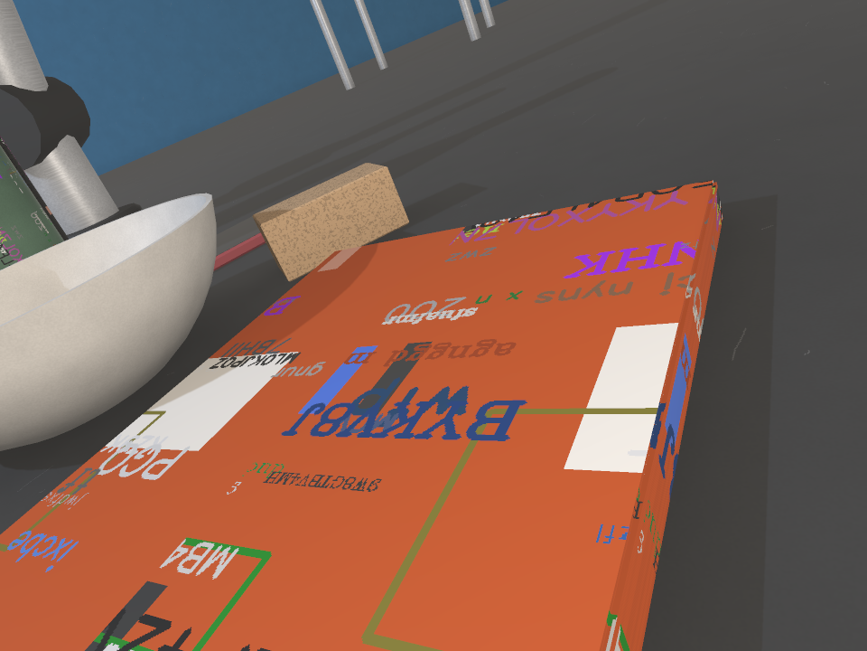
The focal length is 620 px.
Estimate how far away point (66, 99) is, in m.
0.626
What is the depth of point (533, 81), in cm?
64.2
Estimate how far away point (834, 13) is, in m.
0.422
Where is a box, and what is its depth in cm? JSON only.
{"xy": [331, 219], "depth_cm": 33.3}
